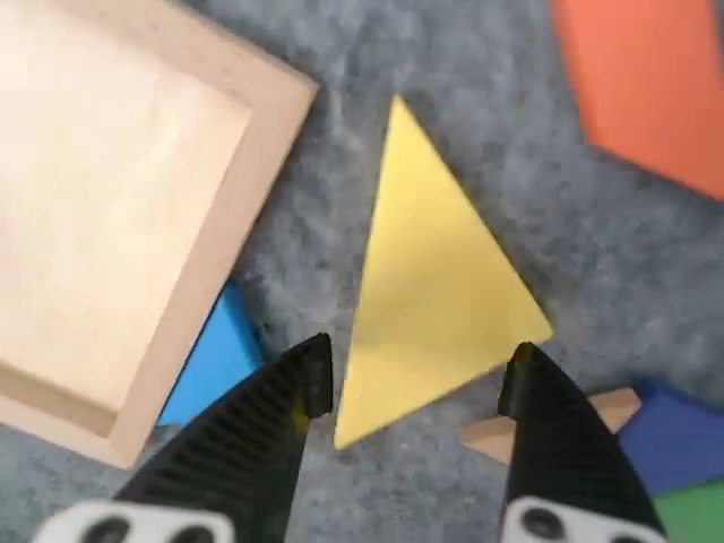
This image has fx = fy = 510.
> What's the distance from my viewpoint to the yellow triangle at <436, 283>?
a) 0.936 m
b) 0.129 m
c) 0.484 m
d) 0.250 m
b
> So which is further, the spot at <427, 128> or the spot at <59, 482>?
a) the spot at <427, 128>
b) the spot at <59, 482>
b
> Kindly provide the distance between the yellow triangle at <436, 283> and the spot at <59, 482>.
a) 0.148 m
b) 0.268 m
a
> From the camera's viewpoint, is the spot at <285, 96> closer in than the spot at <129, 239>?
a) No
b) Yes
b
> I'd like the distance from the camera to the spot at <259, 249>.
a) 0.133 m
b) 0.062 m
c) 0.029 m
a
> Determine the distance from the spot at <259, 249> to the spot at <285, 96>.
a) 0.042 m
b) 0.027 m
a
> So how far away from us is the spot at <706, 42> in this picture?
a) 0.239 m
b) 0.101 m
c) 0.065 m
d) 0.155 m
b
